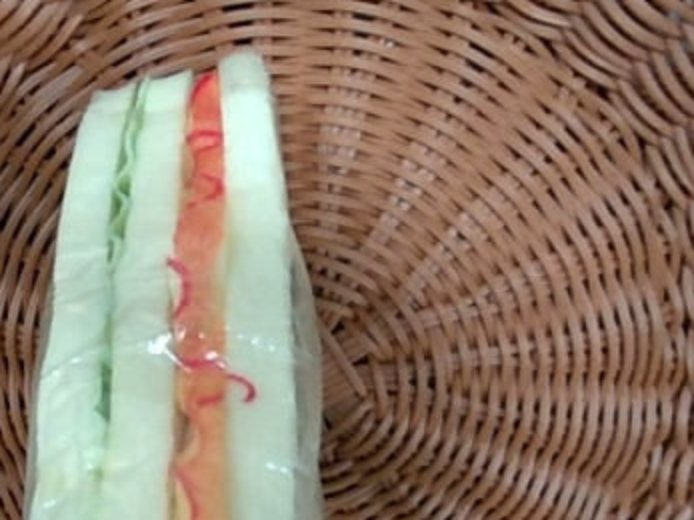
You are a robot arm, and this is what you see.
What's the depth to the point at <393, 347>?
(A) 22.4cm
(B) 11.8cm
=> A
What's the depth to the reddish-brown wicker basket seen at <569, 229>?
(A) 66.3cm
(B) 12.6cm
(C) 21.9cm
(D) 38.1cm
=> C
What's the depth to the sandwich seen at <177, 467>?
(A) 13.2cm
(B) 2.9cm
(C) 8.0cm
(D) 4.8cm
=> A
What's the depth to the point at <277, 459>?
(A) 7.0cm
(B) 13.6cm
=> B
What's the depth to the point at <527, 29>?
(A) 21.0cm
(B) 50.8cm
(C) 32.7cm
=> A
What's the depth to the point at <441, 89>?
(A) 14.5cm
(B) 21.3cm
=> B
